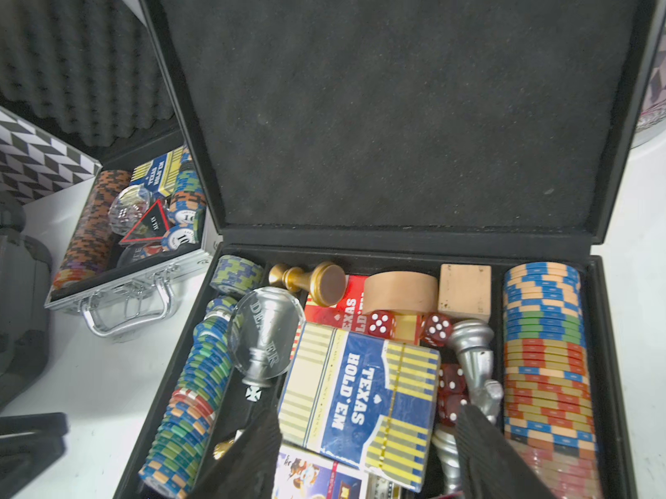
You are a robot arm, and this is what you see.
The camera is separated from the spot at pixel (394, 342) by 6.7 inches.
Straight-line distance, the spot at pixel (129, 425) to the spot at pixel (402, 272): 10.5 inches.
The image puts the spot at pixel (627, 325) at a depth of 6.6 inches.
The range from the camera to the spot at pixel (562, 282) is 6.1 inches.
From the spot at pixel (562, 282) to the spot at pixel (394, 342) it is 4.0 inches.
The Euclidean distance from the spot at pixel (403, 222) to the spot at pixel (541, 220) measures 3.5 inches.
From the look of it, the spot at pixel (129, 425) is 9.8 inches from the camera.
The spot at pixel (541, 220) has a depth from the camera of 7.1 inches.
